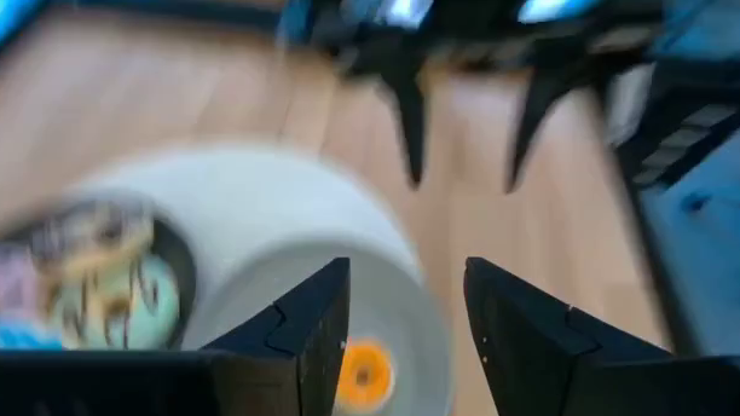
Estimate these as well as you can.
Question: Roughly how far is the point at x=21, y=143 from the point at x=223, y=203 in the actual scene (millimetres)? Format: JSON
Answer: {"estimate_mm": 218}

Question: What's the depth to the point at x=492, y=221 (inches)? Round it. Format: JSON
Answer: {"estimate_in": 14}

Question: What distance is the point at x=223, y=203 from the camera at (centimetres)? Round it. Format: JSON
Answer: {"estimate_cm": 36}

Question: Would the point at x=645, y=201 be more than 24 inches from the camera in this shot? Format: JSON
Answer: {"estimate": false}

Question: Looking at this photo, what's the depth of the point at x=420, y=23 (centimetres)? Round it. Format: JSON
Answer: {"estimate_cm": 21}

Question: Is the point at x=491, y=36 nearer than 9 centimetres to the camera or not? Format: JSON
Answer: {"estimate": false}

